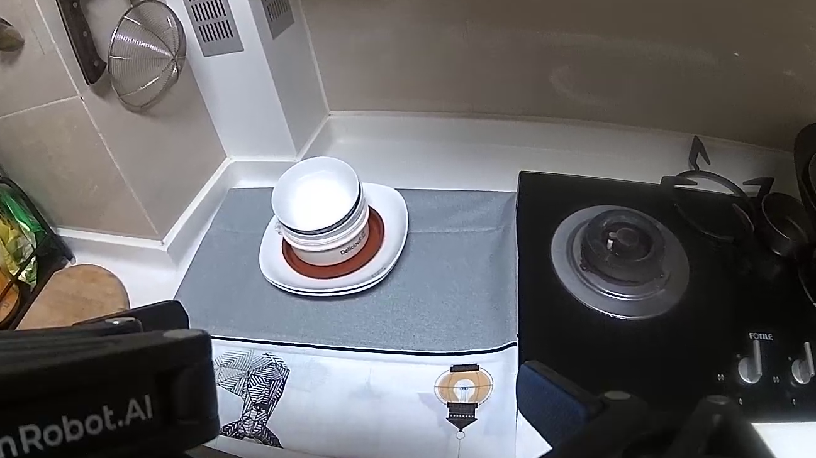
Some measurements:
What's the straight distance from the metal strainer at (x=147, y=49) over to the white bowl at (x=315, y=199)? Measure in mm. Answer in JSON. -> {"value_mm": 324}
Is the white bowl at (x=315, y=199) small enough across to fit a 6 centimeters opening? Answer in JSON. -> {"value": false}
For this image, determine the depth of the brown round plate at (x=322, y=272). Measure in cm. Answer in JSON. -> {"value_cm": 64.9}
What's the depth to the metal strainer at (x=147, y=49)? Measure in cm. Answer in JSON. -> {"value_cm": 56.7}
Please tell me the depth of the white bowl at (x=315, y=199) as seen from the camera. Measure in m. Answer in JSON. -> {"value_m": 0.628}
